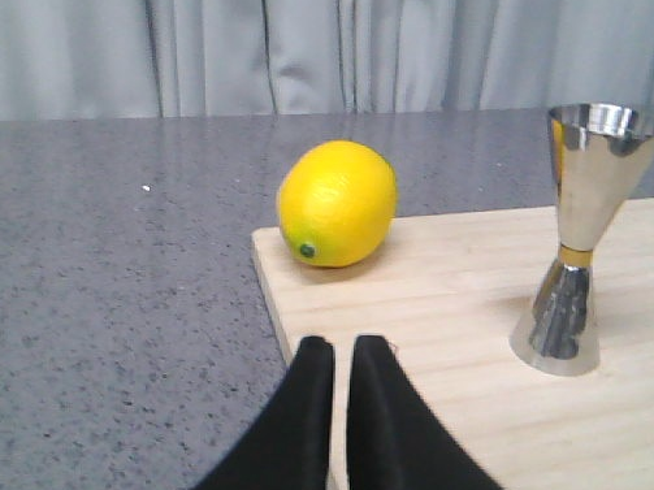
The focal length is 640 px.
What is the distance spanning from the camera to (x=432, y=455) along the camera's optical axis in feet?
0.246

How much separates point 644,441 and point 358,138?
1.465ft

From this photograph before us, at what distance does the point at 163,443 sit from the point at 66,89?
493mm

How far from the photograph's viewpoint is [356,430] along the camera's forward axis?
9.9 centimetres

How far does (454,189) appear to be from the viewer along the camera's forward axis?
0.537 meters

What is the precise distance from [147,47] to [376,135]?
0.835 feet

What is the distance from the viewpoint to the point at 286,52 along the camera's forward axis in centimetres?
69.4

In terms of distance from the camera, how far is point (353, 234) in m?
0.342

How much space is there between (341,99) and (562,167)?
1.630 ft

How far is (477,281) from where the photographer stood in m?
0.365

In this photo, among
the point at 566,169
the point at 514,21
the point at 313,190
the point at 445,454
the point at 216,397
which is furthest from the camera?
the point at 514,21

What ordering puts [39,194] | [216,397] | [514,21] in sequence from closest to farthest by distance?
[216,397], [39,194], [514,21]

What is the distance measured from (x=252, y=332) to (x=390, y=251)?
102mm

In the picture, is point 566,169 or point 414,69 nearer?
point 566,169

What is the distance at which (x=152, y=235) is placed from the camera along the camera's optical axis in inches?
17.21

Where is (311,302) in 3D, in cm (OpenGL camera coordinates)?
(-0.8, -3.0, -33.8)

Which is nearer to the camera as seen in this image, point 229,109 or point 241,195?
point 241,195

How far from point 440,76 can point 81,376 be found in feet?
1.853

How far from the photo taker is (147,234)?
43.9cm

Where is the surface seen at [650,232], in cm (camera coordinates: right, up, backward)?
(22.2, 0.9, -43.7)

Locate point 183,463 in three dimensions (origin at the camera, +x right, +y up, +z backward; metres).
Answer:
(-0.056, -0.086, -0.263)

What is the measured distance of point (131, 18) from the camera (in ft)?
2.095

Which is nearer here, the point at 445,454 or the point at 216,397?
the point at 445,454
